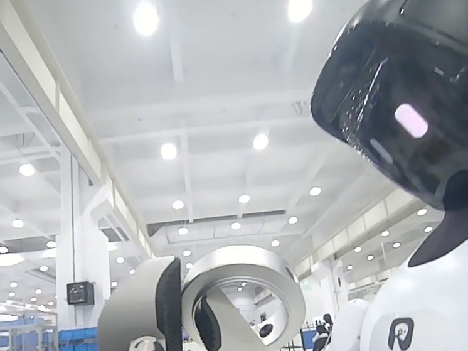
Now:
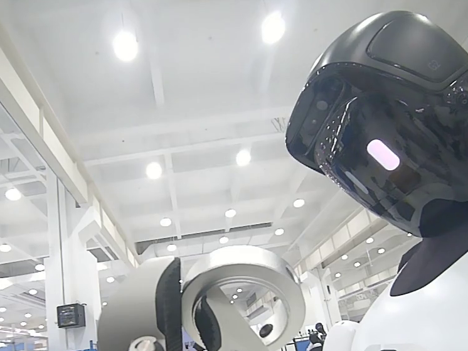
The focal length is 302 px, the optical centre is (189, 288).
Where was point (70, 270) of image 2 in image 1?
[81, 249]
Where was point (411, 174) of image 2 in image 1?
[438, 144]
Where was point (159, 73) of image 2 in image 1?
[179, 49]
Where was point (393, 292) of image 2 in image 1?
[411, 263]
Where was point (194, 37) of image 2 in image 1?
[216, 13]
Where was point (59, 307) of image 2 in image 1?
[69, 285]
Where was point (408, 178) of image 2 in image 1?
[435, 147]
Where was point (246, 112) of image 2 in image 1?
[267, 94]
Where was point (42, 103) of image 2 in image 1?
[59, 77]
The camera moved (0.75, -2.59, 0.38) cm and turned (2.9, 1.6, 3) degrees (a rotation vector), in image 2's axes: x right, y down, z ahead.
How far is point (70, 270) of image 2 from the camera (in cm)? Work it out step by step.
In image 1: (81, 249)
Lens distortion: small
Without the rotation = (81, 249) rotated by (-2.9, -1.6, -3) degrees = (70, 270)
Shift in x = 70 - 70 = 0 px, too small to triangulate
Depth by eye ≈ 644.1 cm
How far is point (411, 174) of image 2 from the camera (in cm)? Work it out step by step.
In image 1: (438, 144)
Lens distortion: too large to triangulate
Depth by eye ≈ 29.7 cm
